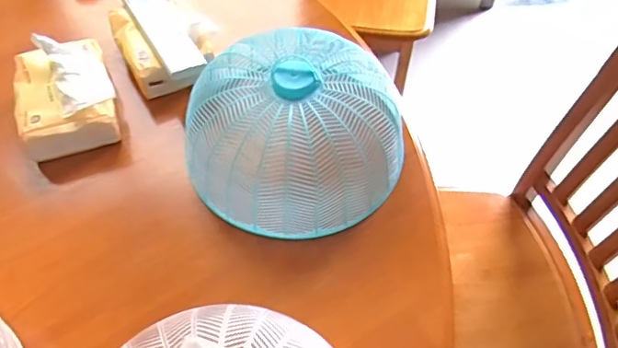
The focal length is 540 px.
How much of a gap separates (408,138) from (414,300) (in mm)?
191

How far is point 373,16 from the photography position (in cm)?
116.8

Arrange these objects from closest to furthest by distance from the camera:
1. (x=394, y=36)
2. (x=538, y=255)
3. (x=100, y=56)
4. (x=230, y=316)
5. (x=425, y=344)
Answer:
1. (x=230, y=316)
2. (x=425, y=344)
3. (x=100, y=56)
4. (x=538, y=255)
5. (x=394, y=36)

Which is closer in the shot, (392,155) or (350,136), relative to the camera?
(350,136)

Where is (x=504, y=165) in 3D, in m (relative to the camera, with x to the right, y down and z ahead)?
(0.378, -0.017, 1.047)

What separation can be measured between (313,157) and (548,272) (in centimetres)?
55.3

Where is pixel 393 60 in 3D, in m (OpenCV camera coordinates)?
(0.192, -0.258, 1.231)

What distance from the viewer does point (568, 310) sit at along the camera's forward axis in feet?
2.738

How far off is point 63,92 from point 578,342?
778 millimetres

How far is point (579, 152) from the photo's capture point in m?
0.811

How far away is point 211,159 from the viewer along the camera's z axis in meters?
0.521

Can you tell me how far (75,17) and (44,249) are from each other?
1.286ft

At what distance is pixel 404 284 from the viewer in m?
0.527

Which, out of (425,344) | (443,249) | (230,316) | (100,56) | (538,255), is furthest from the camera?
(538,255)

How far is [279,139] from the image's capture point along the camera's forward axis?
497 millimetres

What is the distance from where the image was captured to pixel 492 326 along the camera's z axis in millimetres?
814

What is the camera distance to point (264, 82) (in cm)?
53.3

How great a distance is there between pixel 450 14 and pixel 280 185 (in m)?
1.545

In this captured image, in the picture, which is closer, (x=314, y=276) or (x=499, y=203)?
(x=314, y=276)

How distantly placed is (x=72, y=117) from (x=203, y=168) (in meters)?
0.157

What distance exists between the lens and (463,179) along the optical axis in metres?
1.135

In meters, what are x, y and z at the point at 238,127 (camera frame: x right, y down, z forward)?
(-0.066, -0.043, 0.506)
